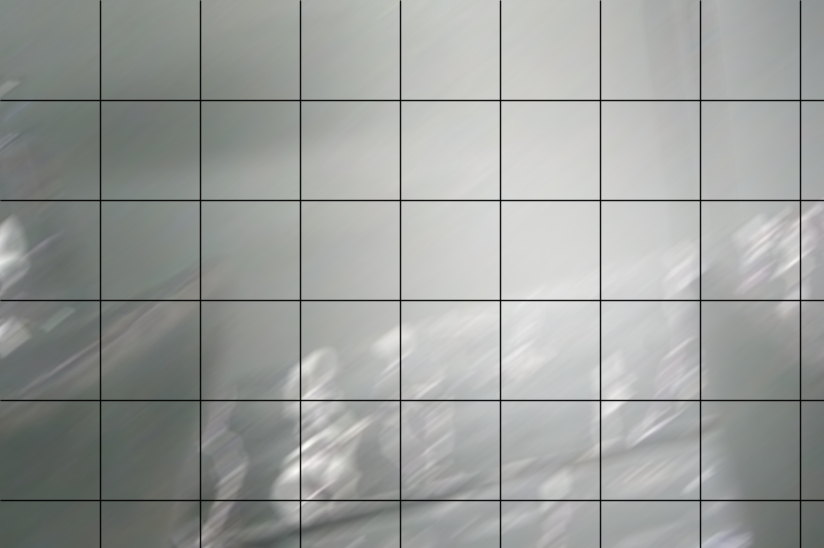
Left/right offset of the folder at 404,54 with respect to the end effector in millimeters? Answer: Left 21 mm.
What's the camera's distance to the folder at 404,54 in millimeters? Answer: 284 mm.
